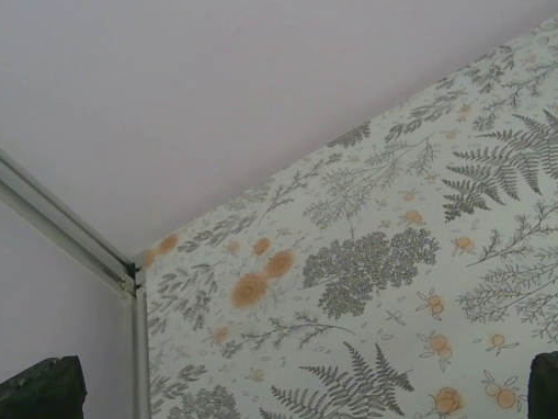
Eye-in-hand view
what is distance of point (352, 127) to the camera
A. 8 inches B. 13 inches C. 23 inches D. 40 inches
C
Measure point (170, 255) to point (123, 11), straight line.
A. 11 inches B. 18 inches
A
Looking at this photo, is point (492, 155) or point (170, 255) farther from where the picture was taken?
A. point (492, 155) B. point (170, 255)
B
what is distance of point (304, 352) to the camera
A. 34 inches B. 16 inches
B
